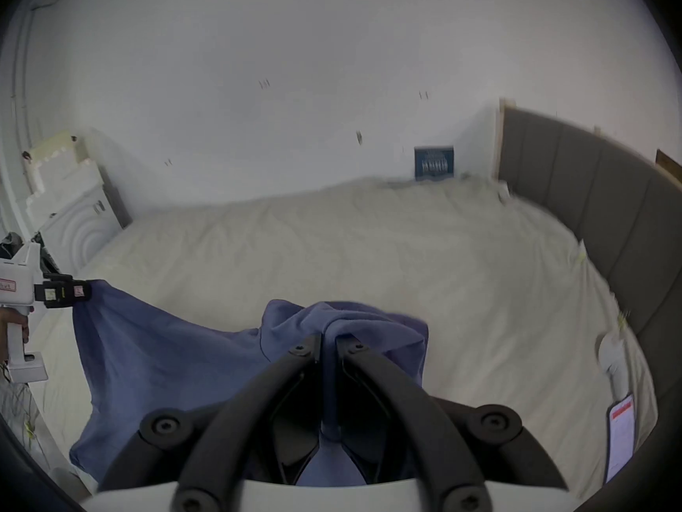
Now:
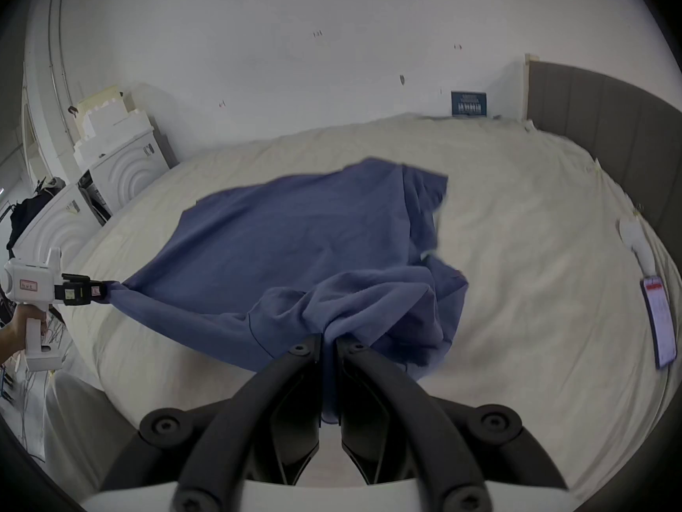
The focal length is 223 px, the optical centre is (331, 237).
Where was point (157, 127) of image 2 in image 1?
[108, 179]
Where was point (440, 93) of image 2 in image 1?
[402, 152]
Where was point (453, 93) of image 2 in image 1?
[417, 150]
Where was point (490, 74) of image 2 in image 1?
[459, 124]
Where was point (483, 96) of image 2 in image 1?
[450, 151]
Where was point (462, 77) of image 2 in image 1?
[427, 130]
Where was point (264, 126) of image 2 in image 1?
[212, 189]
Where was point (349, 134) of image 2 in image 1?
[296, 215]
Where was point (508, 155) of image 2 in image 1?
[481, 256]
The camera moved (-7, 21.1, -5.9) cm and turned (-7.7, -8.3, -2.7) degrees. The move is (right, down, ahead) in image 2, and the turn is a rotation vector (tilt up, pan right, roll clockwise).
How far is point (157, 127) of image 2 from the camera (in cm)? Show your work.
In image 1: (108, 179)
Lens distortion: too large to triangulate
Depth ≈ 122.5 cm
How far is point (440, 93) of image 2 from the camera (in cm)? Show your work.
In image 1: (402, 152)
Lens distortion: too large to triangulate
Depth ≈ 79.9 cm
